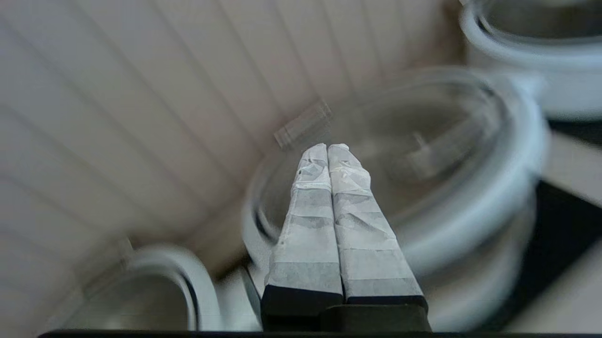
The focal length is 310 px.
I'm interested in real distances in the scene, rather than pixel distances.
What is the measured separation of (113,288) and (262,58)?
42.7 cm

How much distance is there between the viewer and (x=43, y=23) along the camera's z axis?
33.2 cm

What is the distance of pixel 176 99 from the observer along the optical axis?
0.443 m

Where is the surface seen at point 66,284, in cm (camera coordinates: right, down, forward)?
(-40.9, 19.4, 52.6)

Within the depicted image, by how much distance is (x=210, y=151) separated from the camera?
519 mm

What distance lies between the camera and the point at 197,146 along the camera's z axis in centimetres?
50.3

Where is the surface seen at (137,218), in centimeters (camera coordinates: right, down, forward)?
(-28.2, 8.0, 52.2)

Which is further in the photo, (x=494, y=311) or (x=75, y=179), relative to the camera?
(x=75, y=179)

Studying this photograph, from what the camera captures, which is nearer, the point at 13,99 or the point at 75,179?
the point at 13,99

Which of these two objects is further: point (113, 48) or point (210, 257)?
point (210, 257)

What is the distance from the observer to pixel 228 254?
1.888 ft

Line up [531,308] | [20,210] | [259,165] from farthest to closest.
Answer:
[259,165], [20,210], [531,308]

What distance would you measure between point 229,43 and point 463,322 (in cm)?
45.7

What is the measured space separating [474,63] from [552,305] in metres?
0.382

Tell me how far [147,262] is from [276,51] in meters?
0.383

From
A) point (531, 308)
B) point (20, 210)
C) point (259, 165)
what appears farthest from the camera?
point (259, 165)

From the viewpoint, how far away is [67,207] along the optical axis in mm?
455

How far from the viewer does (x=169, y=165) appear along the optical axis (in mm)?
498

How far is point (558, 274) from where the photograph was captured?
0.345 m

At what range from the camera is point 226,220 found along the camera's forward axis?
1.999 ft

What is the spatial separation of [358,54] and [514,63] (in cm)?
23.7

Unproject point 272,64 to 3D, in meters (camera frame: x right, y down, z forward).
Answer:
(-0.046, -0.171, 0.482)

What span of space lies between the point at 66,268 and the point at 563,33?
0.905m
